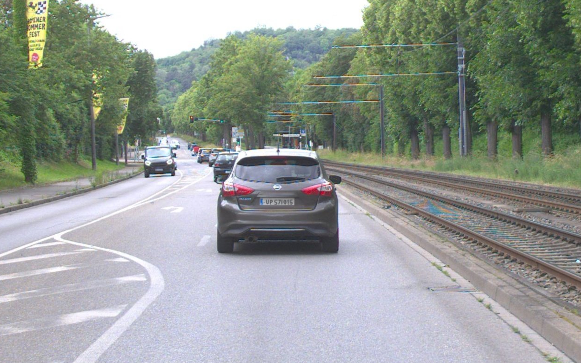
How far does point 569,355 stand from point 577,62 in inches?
2117

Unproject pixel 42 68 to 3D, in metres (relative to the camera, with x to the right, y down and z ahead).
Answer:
(-10.11, -4.60, 65.12)

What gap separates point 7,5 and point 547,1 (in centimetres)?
2415

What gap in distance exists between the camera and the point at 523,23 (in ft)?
244

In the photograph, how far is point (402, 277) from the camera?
1897 centimetres

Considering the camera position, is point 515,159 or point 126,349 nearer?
point 126,349

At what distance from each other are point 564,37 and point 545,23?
213cm

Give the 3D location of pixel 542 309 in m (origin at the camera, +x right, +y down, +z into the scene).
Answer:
(2.18, 1.11, 13.79)

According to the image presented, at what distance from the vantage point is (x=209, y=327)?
1372 cm

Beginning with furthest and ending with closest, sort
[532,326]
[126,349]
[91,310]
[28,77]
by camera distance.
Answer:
[28,77]
[91,310]
[532,326]
[126,349]

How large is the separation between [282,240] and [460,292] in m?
6.06

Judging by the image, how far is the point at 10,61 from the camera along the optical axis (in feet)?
208

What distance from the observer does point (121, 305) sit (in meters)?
15.8

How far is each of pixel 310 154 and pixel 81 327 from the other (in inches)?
372

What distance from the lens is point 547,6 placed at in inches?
2569

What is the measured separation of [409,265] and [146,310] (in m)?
5.94

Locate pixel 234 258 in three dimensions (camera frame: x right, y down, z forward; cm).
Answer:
(-77, 106, 2202)

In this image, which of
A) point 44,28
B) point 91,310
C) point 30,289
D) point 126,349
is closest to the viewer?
point 126,349

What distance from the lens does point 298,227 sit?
72.4ft

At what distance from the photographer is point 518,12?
74962 millimetres

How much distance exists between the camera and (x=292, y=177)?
872 inches

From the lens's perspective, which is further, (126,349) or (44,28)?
(44,28)

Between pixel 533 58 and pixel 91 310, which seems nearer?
pixel 91 310
